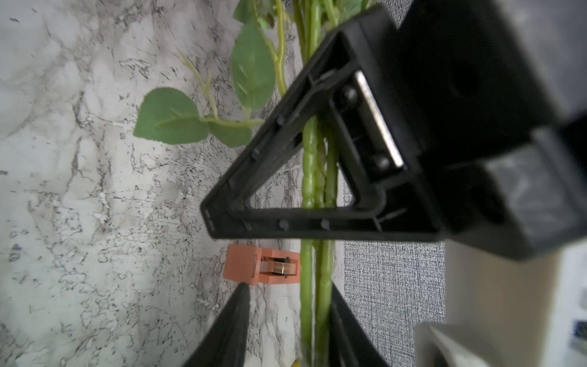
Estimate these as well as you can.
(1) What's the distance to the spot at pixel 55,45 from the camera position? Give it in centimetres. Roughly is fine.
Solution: Estimated at 18 cm.
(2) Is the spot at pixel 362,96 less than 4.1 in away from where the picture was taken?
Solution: yes
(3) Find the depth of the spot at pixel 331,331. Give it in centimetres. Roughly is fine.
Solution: 8 cm, roughly.
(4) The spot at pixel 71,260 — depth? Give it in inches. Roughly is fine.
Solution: Approximately 7 in.
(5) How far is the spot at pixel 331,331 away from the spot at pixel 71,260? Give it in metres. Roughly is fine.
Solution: The distance is about 0.22 m.
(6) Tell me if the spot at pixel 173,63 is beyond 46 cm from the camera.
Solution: no
